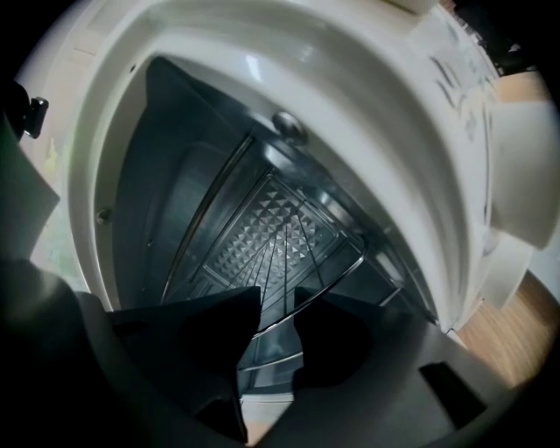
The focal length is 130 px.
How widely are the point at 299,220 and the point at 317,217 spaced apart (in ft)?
0.122

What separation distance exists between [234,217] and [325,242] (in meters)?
0.203

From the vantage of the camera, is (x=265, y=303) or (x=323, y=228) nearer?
(x=323, y=228)

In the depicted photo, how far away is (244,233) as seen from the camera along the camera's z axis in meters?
0.284

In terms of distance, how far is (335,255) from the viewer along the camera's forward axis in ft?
0.885

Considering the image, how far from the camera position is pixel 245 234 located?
0.938 ft

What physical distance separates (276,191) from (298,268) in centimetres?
18.4

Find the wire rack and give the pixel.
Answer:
(281, 245)

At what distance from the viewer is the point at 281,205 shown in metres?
0.265

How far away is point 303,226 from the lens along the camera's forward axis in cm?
27.5

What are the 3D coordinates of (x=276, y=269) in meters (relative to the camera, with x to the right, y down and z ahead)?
(-0.006, 0.117, 0.308)

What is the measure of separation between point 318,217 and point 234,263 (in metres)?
0.227

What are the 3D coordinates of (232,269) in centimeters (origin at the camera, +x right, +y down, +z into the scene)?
(-11.7, 12.0, 31.4)

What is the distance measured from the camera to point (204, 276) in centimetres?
30.5

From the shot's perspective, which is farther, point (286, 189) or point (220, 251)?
point (220, 251)

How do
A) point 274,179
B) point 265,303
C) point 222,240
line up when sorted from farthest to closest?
point 265,303 → point 222,240 → point 274,179

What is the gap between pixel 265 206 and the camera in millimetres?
266

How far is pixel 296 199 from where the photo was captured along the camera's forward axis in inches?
10.18
